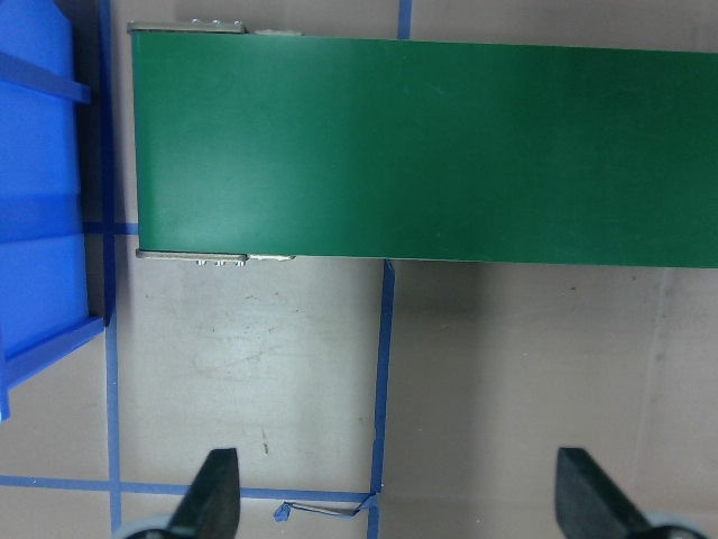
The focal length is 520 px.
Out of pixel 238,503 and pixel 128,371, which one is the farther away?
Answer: It's pixel 128,371.
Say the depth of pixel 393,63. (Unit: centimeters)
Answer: The camera is 35.6 centimetres from pixel 393,63.
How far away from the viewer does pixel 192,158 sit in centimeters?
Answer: About 36.6 centimetres from the camera.
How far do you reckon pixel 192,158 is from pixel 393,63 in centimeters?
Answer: Around 15.4 centimetres, point to point.
